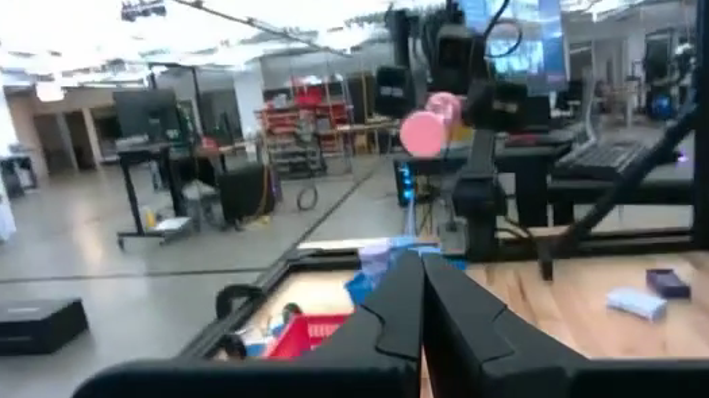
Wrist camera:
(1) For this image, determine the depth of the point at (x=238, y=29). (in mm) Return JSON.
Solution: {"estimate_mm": 4573}
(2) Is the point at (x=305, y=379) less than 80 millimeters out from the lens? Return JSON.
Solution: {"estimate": true}
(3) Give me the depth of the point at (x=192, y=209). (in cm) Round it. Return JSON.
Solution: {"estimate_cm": 390}
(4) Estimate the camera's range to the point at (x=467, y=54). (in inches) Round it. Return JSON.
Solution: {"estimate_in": 21}
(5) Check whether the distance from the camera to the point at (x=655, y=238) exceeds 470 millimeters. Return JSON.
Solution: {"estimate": true}
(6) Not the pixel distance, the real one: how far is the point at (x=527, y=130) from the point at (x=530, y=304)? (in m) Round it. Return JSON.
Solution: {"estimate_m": 0.76}
